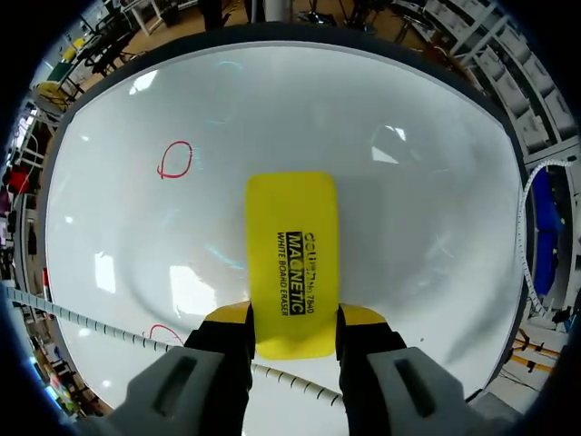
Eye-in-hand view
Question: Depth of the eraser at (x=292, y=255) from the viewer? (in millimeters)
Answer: 91 mm

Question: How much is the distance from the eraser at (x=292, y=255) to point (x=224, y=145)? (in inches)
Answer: 4 in

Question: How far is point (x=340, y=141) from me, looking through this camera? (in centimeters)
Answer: 13 cm

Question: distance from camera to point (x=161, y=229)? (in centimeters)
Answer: 12 cm

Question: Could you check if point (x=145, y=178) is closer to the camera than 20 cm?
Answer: yes

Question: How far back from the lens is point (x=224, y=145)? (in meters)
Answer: 0.13 m

